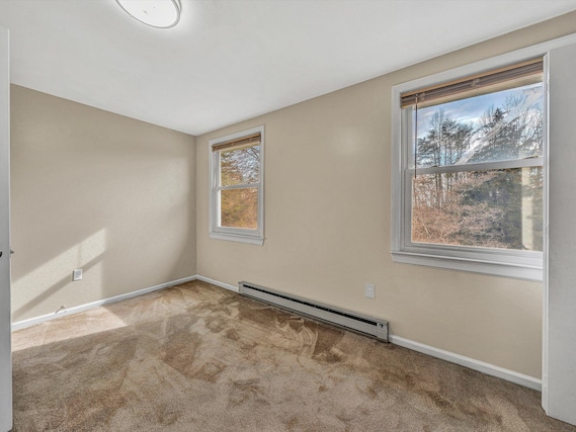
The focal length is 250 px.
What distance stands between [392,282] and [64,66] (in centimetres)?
324

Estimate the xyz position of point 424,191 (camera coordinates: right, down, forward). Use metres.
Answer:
(1.11, -0.20, 2.08)

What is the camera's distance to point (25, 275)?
7.98ft

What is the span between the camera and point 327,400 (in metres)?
1.53

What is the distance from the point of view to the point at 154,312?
276 centimetres

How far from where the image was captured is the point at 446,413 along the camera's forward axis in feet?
4.72

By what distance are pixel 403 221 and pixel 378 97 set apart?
1.09 meters

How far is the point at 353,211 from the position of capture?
7.82 feet

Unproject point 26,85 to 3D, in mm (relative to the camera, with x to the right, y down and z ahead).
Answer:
(-2435, -1217, 2359)

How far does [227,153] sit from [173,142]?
0.77 meters

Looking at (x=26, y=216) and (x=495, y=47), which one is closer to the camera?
(x=495, y=47)

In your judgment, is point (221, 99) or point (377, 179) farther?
point (221, 99)

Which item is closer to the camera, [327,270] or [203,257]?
[327,270]

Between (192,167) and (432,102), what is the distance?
3.20 metres

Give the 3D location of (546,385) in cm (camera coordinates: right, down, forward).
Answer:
(147, 97, 146)

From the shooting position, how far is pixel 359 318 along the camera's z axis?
90.8 inches

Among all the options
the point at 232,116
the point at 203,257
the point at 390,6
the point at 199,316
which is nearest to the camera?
the point at 390,6

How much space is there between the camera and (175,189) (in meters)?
3.67

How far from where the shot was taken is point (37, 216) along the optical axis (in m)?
2.49

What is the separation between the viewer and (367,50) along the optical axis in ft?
6.18

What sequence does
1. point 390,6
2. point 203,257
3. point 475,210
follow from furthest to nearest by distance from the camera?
point 203,257, point 475,210, point 390,6

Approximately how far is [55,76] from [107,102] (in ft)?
1.80

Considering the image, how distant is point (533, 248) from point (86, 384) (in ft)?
9.96
